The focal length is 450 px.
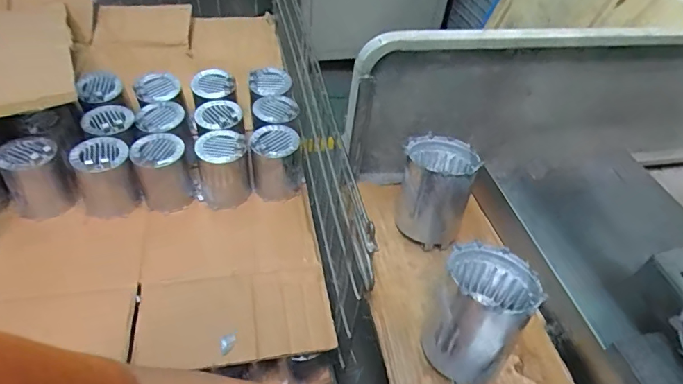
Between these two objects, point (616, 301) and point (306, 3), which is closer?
point (616, 301)

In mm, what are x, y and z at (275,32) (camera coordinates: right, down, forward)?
(-185, -451, 1269)

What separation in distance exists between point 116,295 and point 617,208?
0.74 meters

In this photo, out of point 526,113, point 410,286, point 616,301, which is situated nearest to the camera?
point 616,301

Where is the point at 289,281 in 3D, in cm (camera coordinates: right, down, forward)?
(-8.4, 14.6, 72.9)

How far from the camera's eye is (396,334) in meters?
0.51

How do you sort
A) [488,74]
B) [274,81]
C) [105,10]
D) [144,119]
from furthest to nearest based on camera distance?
[105,10] > [274,81] > [144,119] > [488,74]

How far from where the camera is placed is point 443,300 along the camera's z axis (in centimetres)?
45.3

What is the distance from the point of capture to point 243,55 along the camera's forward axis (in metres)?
1.22

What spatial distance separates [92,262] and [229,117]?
330 mm

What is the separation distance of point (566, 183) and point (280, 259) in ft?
1.49

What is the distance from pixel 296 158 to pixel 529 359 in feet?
1.58

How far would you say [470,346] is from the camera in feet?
1.44

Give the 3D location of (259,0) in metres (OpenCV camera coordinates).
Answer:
(-0.218, -0.508, 1.192)

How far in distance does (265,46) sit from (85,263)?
74.9cm

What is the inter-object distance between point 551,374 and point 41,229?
795mm

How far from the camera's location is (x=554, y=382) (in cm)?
48.8

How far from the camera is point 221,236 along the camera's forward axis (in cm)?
77.3

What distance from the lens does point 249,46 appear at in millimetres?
1215

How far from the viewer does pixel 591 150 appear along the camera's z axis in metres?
0.76

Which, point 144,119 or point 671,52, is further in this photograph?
point 144,119

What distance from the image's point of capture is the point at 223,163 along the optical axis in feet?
2.45

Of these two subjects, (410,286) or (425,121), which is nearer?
(410,286)
